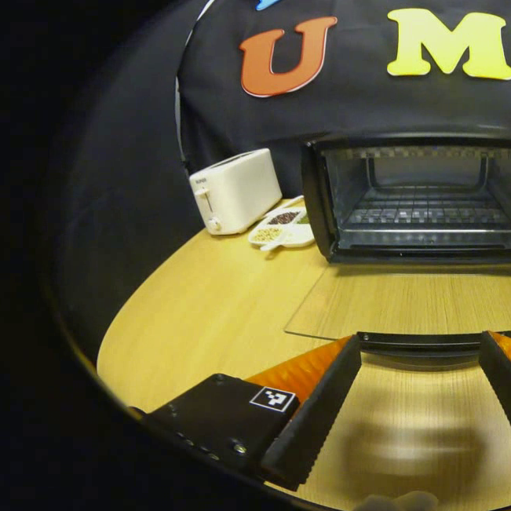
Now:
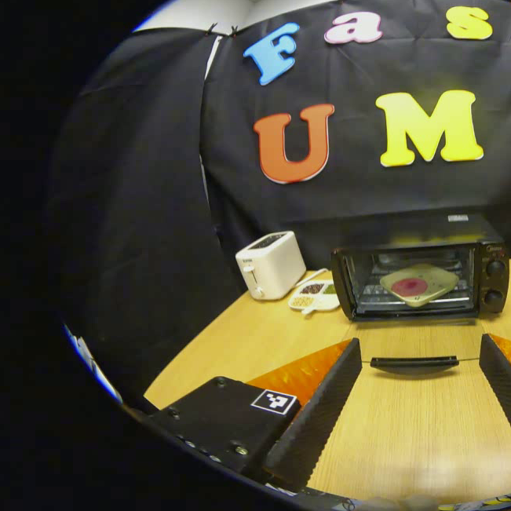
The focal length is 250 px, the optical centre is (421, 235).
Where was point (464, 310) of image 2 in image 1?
[501, 251]
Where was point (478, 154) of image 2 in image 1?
[507, 74]
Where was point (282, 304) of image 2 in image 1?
[241, 240]
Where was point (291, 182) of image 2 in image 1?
[274, 95]
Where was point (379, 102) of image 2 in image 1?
[392, 15]
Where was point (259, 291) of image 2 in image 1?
[214, 223]
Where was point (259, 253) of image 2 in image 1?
[216, 171]
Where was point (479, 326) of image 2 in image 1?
out of view
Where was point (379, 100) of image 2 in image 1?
[392, 13]
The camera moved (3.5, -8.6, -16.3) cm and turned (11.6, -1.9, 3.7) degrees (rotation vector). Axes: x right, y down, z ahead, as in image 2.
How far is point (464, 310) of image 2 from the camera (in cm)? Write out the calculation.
Match in image 1: (501, 251)
Lens distortion: too large to triangulate
Depth by eye ~ 46.5 cm
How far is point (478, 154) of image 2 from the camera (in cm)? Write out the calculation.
Match in image 1: (507, 74)
Lens distortion: too large to triangulate
Depth by eye ~ 74.2 cm
